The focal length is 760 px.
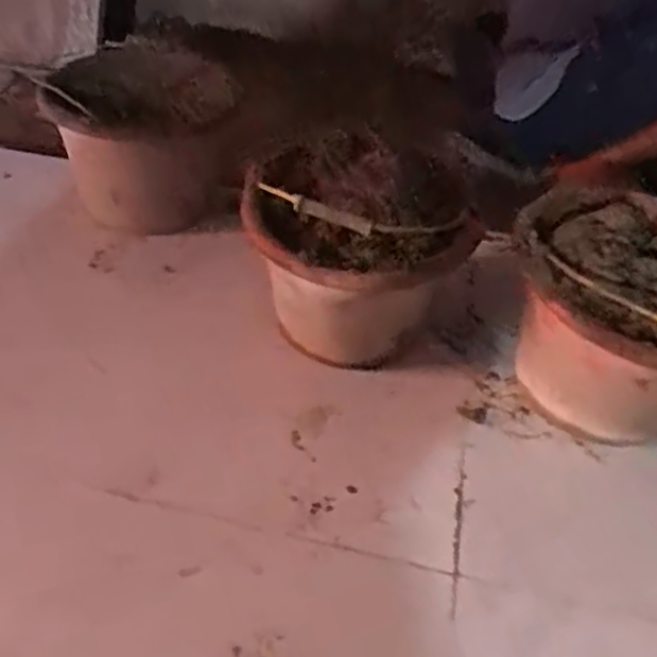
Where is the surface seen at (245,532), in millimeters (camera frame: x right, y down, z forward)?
(-82, 197, 738)

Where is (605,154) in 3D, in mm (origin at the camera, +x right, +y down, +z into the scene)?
(408, -260, 1147)

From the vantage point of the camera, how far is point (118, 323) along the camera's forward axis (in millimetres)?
943

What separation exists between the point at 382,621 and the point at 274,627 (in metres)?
0.096

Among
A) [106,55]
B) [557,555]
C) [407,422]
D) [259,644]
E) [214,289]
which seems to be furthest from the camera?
[106,55]

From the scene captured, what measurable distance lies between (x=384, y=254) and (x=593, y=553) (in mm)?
354

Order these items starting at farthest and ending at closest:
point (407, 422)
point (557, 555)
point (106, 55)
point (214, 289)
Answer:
point (106, 55)
point (214, 289)
point (407, 422)
point (557, 555)

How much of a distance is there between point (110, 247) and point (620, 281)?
0.666m

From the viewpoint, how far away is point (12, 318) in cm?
93.8

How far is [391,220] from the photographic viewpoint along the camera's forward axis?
78.2 centimetres

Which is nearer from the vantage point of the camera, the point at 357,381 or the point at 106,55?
the point at 357,381

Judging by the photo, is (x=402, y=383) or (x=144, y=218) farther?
(x=144, y=218)

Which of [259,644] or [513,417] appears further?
[513,417]

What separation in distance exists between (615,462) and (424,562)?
0.809ft

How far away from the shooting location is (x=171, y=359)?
901 millimetres

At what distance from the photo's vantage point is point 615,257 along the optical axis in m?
0.760

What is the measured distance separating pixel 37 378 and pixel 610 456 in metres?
0.647

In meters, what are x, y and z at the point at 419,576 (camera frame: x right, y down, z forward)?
(0.083, 0.231, 0.726)

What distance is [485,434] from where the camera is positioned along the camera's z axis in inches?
33.53

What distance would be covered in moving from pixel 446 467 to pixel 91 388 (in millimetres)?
412

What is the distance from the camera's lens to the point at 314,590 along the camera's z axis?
0.703 metres

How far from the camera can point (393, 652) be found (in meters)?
0.668

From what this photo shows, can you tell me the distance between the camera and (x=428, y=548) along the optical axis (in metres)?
0.744
